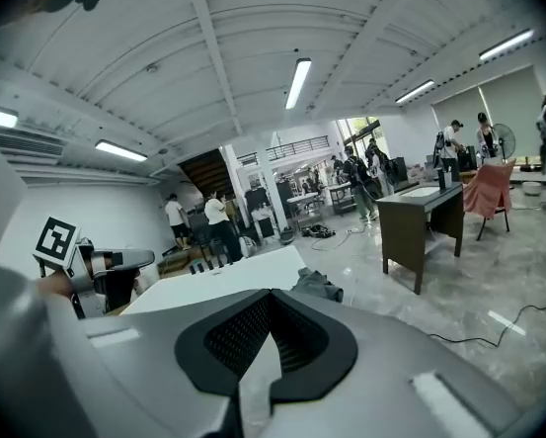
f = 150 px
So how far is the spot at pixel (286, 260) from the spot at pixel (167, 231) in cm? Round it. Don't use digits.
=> four hundred sixty-nine centimetres
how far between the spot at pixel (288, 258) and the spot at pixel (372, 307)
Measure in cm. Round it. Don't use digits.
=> seventy-nine centimetres
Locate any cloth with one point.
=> (317, 287)
